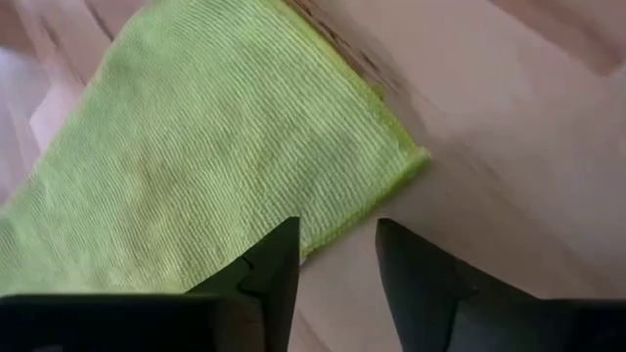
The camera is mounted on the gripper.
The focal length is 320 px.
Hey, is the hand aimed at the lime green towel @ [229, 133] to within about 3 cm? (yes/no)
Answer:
no
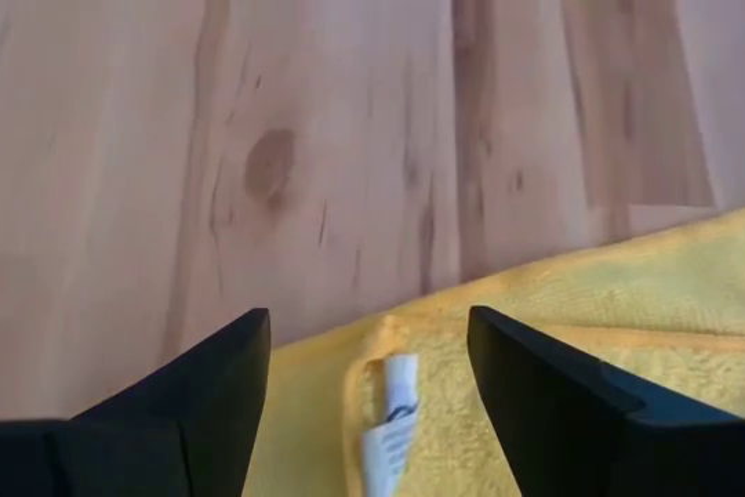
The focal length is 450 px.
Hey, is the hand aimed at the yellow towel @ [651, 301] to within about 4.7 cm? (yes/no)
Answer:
no
